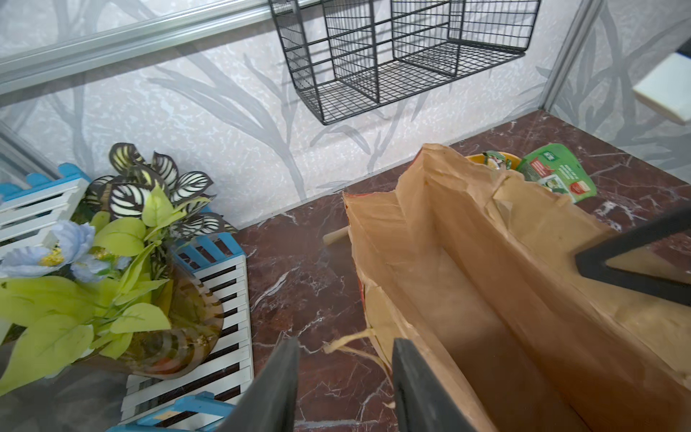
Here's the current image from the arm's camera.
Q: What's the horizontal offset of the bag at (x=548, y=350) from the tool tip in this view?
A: Right by 0.201 metres.
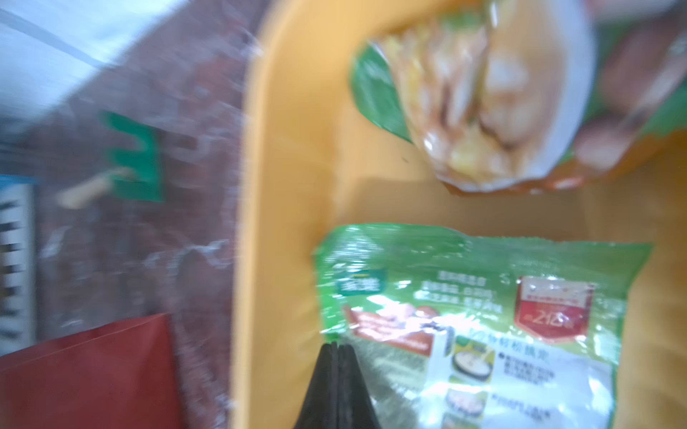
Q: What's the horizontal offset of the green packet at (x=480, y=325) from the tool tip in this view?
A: Right by 0.062 metres.
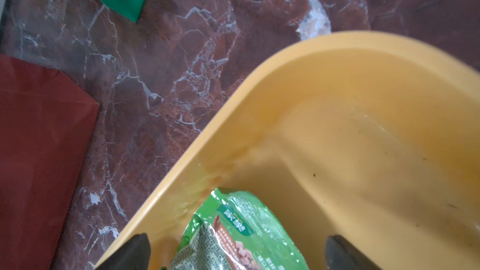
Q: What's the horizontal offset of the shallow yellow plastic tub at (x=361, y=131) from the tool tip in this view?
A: Right by 0.076 metres.
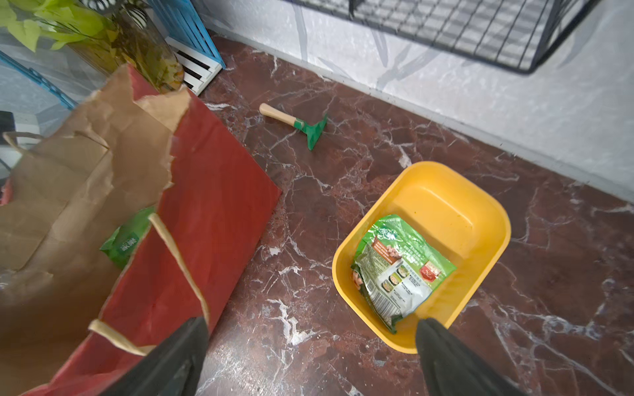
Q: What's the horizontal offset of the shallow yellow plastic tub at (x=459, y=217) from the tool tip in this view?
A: Right by 0.249 metres.
